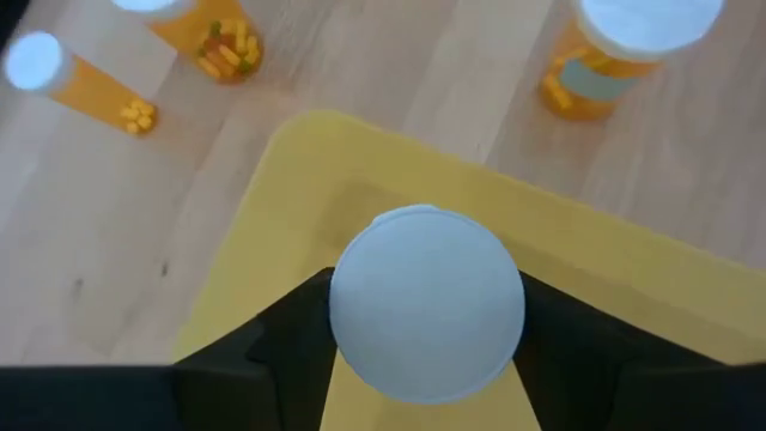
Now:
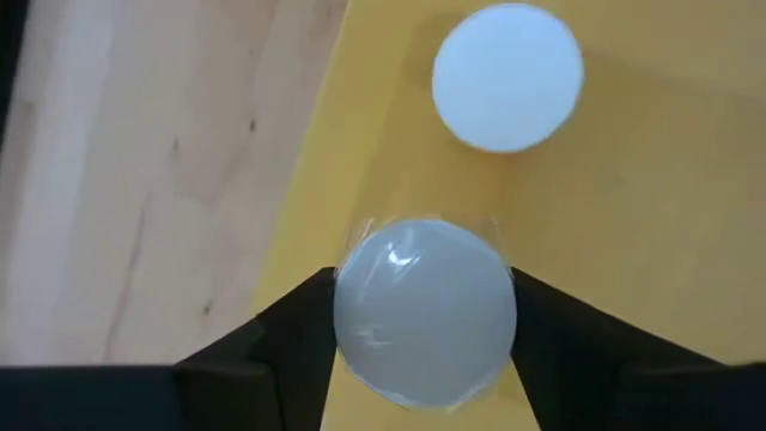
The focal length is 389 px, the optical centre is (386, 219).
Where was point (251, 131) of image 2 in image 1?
[162, 276]
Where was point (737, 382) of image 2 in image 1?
on the gripper
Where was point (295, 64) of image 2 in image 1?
[215, 214]
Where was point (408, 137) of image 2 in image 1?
hidden
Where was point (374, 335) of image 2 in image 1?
moved
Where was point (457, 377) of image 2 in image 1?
moved
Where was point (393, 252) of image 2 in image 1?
moved
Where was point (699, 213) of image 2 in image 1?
hidden
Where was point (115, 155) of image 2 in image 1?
[7, 288]
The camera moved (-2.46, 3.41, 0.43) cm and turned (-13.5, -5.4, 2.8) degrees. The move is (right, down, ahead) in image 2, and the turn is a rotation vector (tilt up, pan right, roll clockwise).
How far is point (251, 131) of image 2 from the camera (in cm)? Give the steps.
Same point in image 1: (162, 276)
Lens distortion: small
Corrected for the turn = (162, 276) rotated by (13.5, 5.4, -2.8) degrees = (211, 193)
Shift in y = 193 - 131 = 62 px
Pixels from centre = 193 - 219 = -26 px
Depth = (focal length * move down - pixels from centre * move ahead) / shift = (389 * 3.41 - (-26) * 0.43) / 62 = (1326.49 - (-11.18)) / 62 = 1337.67 / 62 = 21.6 cm
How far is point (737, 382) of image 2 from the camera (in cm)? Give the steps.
Same point in image 1: it moves with the camera, so can't triangulate
Depth by eye ≈ 4.1 cm
